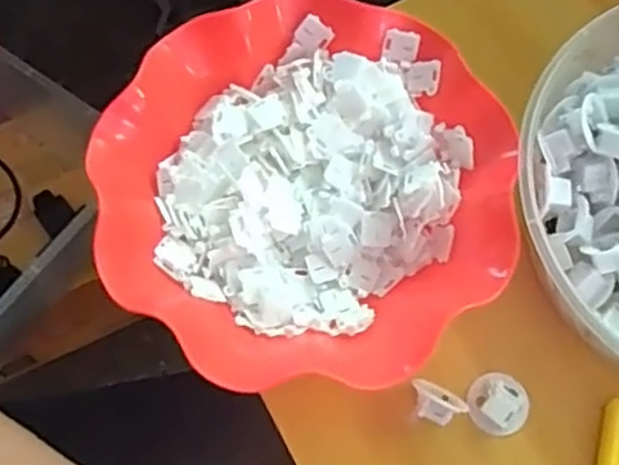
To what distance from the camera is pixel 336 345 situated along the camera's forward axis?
16.15 inches

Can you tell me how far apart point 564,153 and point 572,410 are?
0.460 ft

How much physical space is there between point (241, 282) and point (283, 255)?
34mm

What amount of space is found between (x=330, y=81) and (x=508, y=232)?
0.138 m

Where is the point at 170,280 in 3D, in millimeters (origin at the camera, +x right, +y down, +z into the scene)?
(-76, 25, 416)

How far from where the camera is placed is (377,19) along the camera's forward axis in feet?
1.464

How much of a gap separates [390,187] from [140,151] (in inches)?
5.72

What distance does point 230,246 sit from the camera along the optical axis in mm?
427

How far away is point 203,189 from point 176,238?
0.031m

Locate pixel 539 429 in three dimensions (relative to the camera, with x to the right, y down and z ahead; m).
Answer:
(0.126, 0.107, 0.425)

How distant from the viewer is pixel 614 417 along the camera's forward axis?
0.416 m

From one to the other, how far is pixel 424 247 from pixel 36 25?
82.7 cm

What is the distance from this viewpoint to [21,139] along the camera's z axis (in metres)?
0.882

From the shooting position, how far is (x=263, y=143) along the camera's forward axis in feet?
1.443

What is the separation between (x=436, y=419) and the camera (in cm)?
40.7

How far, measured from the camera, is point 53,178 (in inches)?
33.64

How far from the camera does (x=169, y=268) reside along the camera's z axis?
42.0 cm

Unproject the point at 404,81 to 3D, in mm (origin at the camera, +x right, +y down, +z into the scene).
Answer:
(56, -90, 451)
